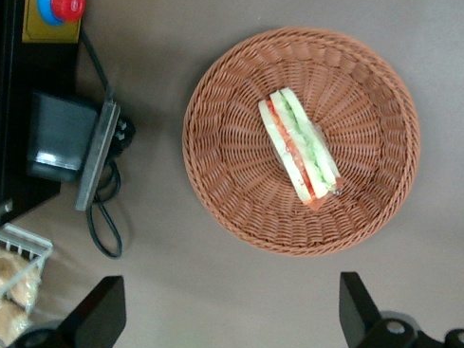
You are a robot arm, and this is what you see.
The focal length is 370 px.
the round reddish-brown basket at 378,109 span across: 29.3 cm.
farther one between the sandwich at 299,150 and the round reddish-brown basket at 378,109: The round reddish-brown basket.
